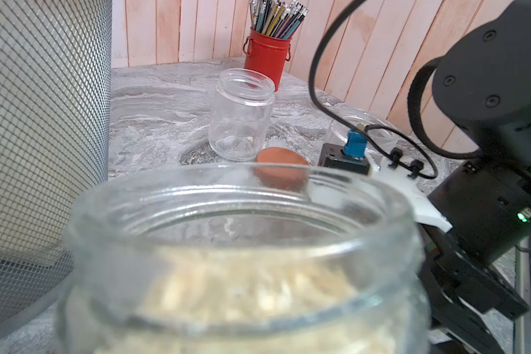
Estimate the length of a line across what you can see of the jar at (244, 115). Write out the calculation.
Physical size: about 7.8 cm
Edges: (211, 108), (269, 121)
Size in the image = sqrt((269 - 211)^2 + (121 - 108)^2) = 59 px
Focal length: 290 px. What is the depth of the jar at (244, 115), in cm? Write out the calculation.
Distance from the camera = focal length * physical size / size in the image = 290 * 7.8 / 59 = 38.3 cm
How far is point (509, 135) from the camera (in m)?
0.144
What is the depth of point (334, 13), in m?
0.737
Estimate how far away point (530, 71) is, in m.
0.135
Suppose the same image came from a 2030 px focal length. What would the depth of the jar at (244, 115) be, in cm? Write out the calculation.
Distance from the camera = focal length * physical size / size in the image = 2030 * 7.8 / 59 = 268.4 cm
